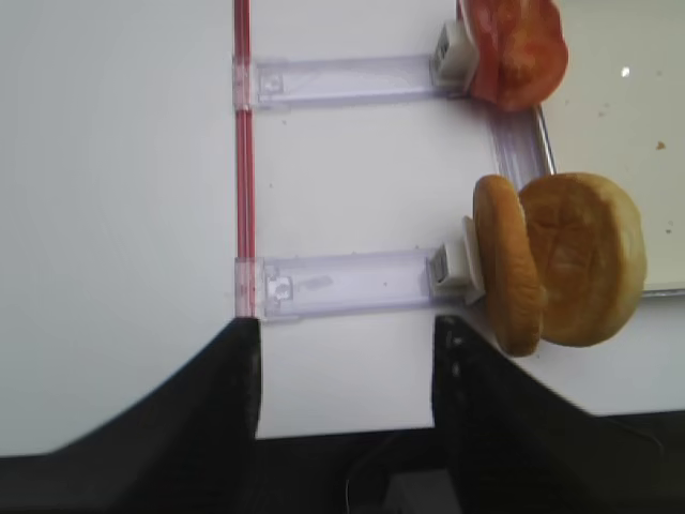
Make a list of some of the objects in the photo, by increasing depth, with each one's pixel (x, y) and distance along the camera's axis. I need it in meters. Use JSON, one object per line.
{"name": "clear plastic rail", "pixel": [285, 288], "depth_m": 0.307}
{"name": "red tomato slice", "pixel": [523, 51], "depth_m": 0.314}
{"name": "white plastic block", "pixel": [455, 58], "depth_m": 0.322}
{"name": "red strip", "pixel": [244, 139], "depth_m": 0.338}
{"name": "beige tray", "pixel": [618, 111], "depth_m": 0.348}
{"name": "clear plastic rail", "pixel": [263, 84], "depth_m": 0.352}

